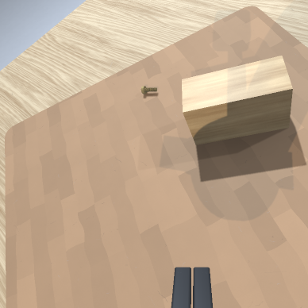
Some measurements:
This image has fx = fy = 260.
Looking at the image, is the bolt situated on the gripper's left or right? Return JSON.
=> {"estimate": "left"}
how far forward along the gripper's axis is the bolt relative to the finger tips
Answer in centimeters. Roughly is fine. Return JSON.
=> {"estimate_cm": 26}
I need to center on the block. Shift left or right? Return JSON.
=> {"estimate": "right"}
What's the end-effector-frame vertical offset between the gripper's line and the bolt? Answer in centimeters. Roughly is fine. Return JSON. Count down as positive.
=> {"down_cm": -7}
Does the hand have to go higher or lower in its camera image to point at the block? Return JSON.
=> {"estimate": "up"}
